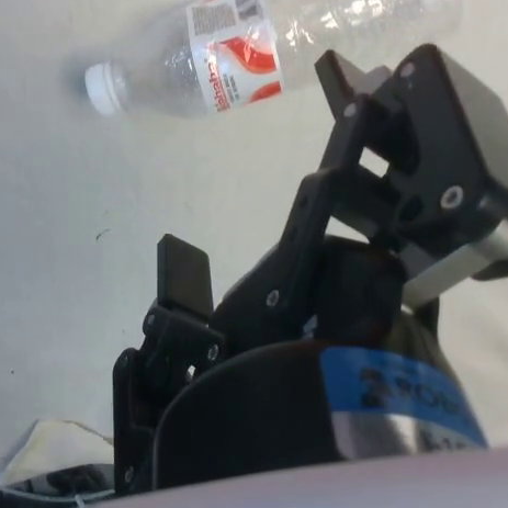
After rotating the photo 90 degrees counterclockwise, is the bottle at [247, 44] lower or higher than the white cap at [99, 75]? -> higher
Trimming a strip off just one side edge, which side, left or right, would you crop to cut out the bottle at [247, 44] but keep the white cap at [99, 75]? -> right
